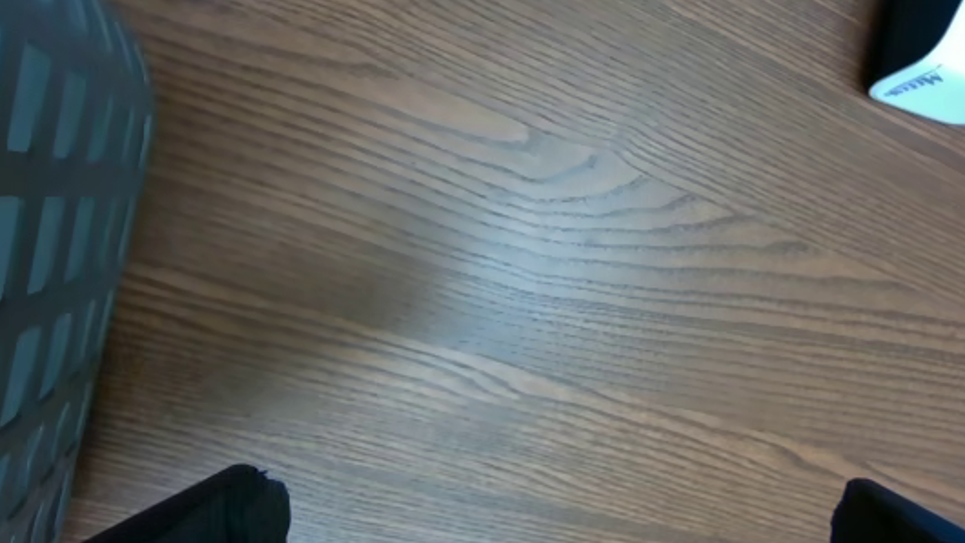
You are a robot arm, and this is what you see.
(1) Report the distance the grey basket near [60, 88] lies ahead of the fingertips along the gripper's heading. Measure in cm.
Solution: 8.6 cm
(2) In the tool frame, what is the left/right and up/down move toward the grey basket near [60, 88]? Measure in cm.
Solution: Left by 12.5 cm, then up by 5.3 cm
